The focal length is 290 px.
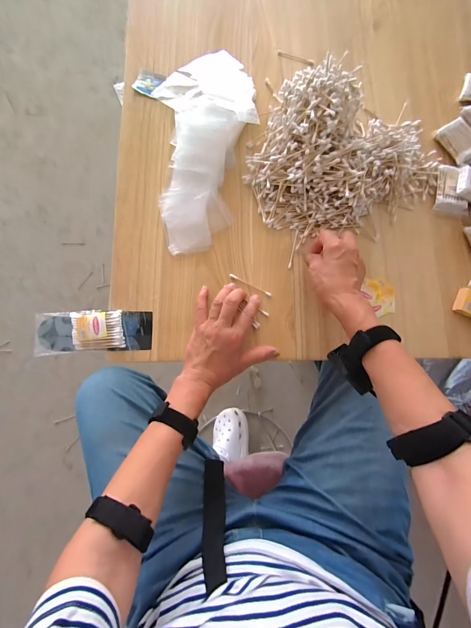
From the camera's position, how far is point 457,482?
244 millimetres

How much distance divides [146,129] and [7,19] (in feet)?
3.92

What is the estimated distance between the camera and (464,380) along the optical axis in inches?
31.25

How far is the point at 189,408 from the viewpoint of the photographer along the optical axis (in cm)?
37.7

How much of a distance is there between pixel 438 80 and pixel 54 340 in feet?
2.74

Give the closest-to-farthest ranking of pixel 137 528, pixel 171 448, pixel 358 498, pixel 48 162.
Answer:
pixel 137 528, pixel 171 448, pixel 358 498, pixel 48 162

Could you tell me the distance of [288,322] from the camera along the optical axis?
0.47 meters

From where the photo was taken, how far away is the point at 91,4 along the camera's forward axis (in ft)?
3.69

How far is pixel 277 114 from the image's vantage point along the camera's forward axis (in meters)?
0.49

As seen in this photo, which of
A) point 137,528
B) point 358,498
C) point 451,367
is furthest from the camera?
point 451,367

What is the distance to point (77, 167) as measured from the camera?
1.03 metres

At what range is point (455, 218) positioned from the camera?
1.667ft

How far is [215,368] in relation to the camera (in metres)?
0.41

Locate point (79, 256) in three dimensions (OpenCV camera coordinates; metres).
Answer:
(-0.526, -0.194, 0.982)

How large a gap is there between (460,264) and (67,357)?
1.04 m

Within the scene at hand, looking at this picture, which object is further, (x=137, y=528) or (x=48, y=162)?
(x=48, y=162)

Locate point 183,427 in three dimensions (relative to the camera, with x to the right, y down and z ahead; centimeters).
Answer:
(-6.5, 14.2, 36.4)

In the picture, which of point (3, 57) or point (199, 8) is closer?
point (199, 8)

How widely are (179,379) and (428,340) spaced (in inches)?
15.83

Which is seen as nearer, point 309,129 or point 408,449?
point 408,449

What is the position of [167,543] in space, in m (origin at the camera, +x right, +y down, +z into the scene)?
(-0.090, 0.303, 0.385)

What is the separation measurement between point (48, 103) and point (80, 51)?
0.24 m

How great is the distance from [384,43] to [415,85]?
0.330 feet
